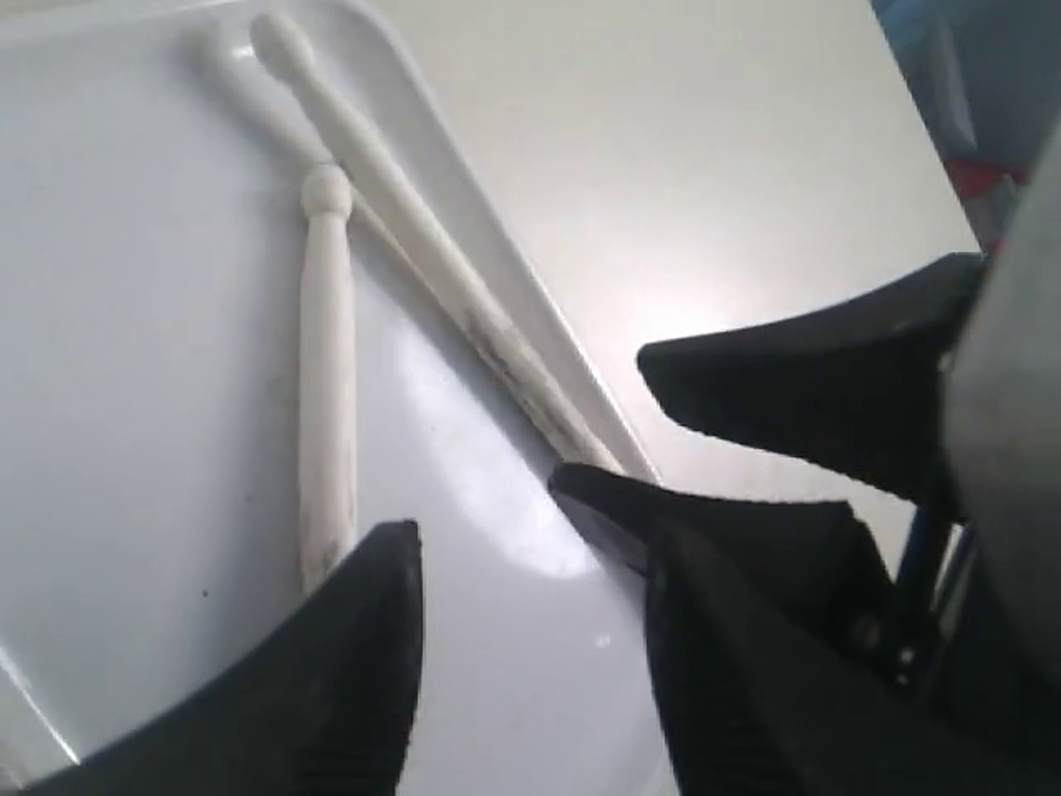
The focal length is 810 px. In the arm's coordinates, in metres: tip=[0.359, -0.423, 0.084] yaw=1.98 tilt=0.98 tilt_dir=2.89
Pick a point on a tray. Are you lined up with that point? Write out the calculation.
Tray: at (151, 249)
Where the gripper would land, going straight down: (239, 611)
Gap right in the image ~ -0.033 m
Gap up in the image ~ 0.082 m
Image right, in the arm's axes = (cos(yaw), sin(yaw)) = (cos(1.98), sin(1.98)) = (-0.398, 0.917)
Image up, in the arm's axes = (-sin(yaw), cos(yaw)) = (-0.917, -0.398)
Move = gap right * image right + gap up * image up = -0.033 * (-0.398, 0.917) + 0.082 * (-0.917, -0.398) = (-0.062, -0.063) m
Goal = tip + move = (0.359, -0.423) + (-0.062, -0.063) = (0.297, -0.486) m
Length of the move = sqrt((-0.062)**2 + (-0.063)**2) = 0.088 m
Lined up (within 0.02 m)? 0.088 >= 0.02, so no
